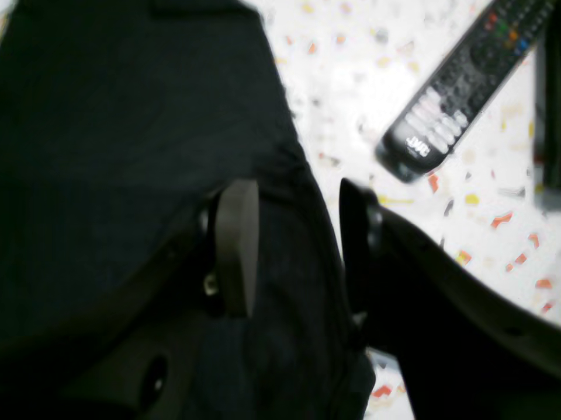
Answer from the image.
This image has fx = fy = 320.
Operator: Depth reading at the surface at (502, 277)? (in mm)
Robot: 235 millimetres, roughly.
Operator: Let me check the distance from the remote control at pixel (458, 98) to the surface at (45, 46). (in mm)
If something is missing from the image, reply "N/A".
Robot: I get 287 millimetres.
